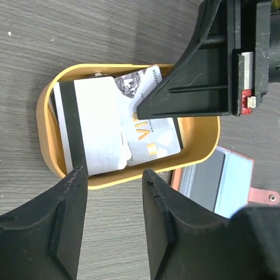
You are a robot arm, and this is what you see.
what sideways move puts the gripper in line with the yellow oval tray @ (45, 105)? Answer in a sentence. That's 5.4 centimetres to the left.
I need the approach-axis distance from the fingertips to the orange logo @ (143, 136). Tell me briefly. About 7.5 centimetres, forward only.
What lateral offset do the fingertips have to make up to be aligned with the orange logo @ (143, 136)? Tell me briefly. 2.7 centimetres to the right, approximately.
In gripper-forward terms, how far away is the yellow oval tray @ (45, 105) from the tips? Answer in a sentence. I'd say 6.6 centimetres.
